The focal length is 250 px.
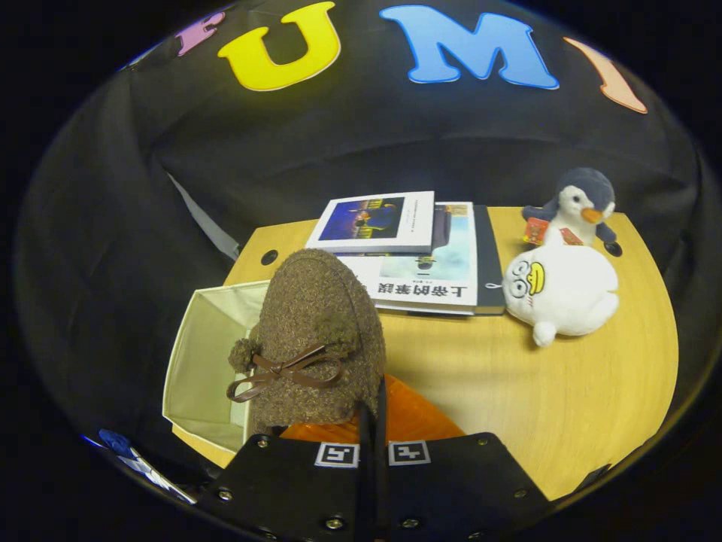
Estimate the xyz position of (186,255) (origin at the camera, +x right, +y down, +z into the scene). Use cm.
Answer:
(-67.7, -7.6, 78.1)

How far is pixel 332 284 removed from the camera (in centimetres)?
13.8

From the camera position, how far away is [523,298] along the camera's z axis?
0.299m

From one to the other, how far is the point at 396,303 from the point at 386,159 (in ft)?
1.429

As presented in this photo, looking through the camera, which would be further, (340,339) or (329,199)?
(329,199)

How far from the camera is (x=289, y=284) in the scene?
0.143 m

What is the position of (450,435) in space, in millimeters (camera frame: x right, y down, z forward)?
(34, 74, 71)

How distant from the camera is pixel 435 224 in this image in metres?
0.437

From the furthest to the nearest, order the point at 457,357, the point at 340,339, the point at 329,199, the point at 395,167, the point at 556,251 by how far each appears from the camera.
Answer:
the point at 329,199 > the point at 395,167 > the point at 457,357 > the point at 556,251 > the point at 340,339

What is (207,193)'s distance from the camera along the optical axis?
2.402ft

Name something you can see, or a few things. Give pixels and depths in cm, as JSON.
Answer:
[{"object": "open cream box", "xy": [205, 354], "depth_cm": 35.5}, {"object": "brown fuzzy shoe", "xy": [318, 339], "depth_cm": 11.5}, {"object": "wooden table", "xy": [562, 376], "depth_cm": 25.0}, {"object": "books", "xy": [412, 263], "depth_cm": 39.3}]

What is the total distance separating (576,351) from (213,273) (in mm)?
1176

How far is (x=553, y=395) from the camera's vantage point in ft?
0.779

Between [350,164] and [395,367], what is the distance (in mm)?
561

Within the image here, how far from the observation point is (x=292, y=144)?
22.31 inches

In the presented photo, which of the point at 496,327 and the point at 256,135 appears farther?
the point at 256,135

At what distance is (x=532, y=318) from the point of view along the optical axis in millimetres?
287
